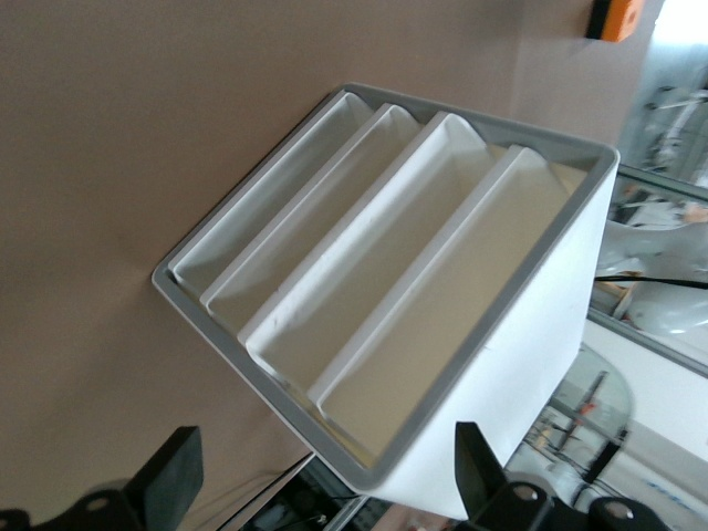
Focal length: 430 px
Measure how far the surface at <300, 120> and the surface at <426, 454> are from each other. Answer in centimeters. Straight line: 34.4 centimeters.
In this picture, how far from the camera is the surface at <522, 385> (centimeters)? 36.6 centimeters from the camera.
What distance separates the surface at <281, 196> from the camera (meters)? It's roughly 0.431 meters from the lens.
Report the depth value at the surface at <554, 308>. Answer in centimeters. 33.6 centimeters.
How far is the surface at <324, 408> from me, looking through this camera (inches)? 11.0 inches.
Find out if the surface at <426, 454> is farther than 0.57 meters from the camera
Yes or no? No
